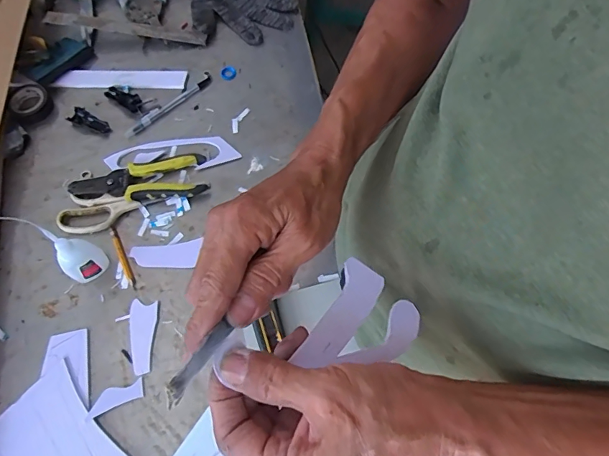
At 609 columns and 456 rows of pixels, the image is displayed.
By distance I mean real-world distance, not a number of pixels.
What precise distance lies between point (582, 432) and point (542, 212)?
0.387ft

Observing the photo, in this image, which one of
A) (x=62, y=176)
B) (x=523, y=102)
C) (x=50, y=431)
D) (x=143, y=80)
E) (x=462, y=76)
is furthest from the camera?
(x=143, y=80)

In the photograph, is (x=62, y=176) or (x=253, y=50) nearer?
(x=62, y=176)

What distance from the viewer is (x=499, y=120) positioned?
251 mm

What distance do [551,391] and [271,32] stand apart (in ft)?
2.039

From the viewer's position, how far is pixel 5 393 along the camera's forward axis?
46.4 cm

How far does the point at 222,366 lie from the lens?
0.795 ft

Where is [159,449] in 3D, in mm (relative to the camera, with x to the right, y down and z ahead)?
(-149, 226, 443)

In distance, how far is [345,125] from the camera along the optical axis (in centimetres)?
31.0

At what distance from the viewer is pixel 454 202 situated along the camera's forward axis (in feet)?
0.913

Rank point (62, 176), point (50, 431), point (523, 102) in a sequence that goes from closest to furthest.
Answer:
point (523, 102), point (50, 431), point (62, 176)

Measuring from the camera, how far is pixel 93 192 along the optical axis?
21.60 inches

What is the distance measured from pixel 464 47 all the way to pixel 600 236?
5.16 inches

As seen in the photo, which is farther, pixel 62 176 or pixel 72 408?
pixel 62 176

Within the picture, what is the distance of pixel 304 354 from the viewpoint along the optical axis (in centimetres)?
26.8

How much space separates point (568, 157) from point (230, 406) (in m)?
0.217

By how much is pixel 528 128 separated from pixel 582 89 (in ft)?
0.119

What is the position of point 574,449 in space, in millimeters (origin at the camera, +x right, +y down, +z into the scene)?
(138, 113, 231)

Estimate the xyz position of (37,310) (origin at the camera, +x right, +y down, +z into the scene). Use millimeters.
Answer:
(-314, 97, 500)

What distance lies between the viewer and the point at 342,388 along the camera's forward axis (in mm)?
214

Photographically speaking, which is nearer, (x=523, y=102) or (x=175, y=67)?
(x=523, y=102)

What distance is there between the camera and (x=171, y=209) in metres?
0.555

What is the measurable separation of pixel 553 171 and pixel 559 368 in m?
0.117
